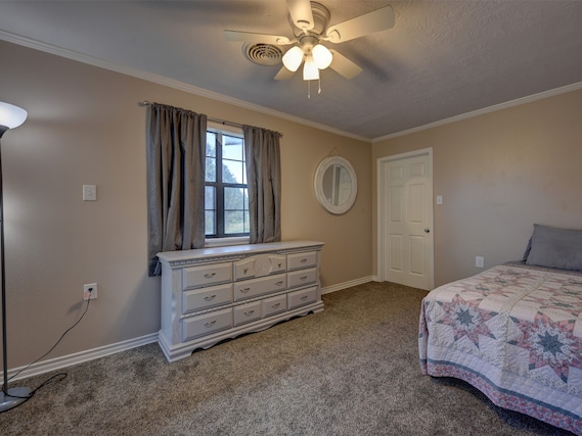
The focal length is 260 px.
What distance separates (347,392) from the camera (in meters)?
1.59

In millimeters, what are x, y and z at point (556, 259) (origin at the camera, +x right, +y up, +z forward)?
(2357, -371, 2179)

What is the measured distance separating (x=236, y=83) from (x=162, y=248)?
1.66m

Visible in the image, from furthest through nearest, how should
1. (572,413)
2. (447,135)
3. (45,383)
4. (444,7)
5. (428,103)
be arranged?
(447,135), (428,103), (45,383), (444,7), (572,413)

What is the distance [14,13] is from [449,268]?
455 centimetres

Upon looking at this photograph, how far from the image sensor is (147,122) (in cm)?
229

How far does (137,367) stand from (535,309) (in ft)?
8.47

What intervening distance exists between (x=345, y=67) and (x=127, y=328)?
8.78 feet

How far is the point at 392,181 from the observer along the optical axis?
4.02 m

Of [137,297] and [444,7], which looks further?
[137,297]

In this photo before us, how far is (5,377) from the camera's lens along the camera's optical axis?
160cm

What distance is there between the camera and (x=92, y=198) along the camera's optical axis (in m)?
2.07

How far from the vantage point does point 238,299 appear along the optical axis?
2.33m

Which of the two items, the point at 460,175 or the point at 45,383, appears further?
the point at 460,175

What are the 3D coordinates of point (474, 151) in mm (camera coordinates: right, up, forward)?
(2255, 816, 3063)

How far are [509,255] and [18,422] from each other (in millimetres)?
4205

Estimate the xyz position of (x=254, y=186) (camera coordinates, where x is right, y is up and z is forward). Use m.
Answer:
(-0.41, 0.36, 2.89)

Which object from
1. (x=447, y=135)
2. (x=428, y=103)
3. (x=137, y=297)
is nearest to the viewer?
(x=137, y=297)

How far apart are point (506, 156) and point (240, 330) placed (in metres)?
3.39

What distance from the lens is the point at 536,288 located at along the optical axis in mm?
1657

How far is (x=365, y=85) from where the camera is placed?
7.89 feet

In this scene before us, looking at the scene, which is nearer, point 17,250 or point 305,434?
point 305,434

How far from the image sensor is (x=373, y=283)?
4.02 m
